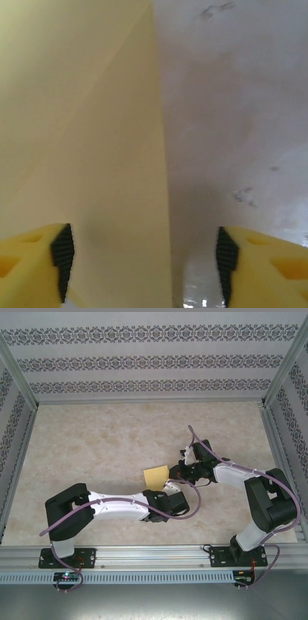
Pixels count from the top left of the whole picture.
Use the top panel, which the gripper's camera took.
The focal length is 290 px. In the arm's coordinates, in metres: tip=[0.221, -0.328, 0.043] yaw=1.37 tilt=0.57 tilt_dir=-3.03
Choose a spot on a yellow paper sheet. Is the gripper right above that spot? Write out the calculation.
Yellow paper sheet: pixel (23, 65)
Spot straight below the gripper: (159, 219)
Gap right in the picture ≈ -0.066 m
Gap up in the picture ≈ 0.070 m
Picture right, in the arm's axes = (cos(yaw), sin(yaw)) = (cos(1.37), sin(1.37)) = (0.199, 0.980)
Picture up, in the arm's axes = (-sin(yaw), cos(yaw)) = (-0.980, 0.199)
Move = gap right · picture right + gap up · picture up = -0.066 · (0.199, 0.980) + 0.070 · (-0.980, 0.199) = (-0.082, -0.051) m
New position = tip + move = (0.221, -0.328) + (-0.082, -0.051) = (0.139, -0.379) m
Length of the move = √((-0.082)² + (-0.051)²) = 0.097 m
Lined up (within 0.02 m)? 0.097 ≥ 0.02, so no
